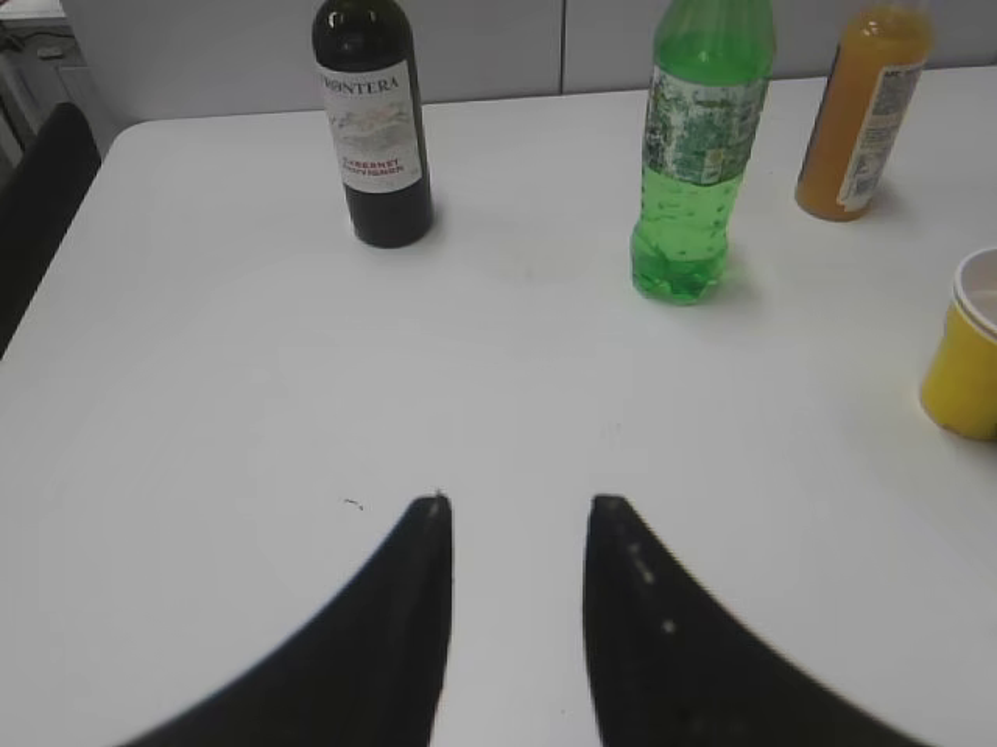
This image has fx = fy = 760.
lateral and vertical gripper move to the green sprite bottle located at (714,45) ... 10.0 cm right, 8.1 cm up
required lateral move for the white label located at (368,105) ... left
tool tip to the dark bottle located at (362,38) ... 40.6 cm
lateral correction for the paper cup located at (960,385) ... 23.8 cm right
remaining stroke from fingertips to the paper cup located at (960,385) ... 27.7 cm
forward gap from the jaw tips along the gripper's axis to the white label located at (368,105) ... 39.7 cm
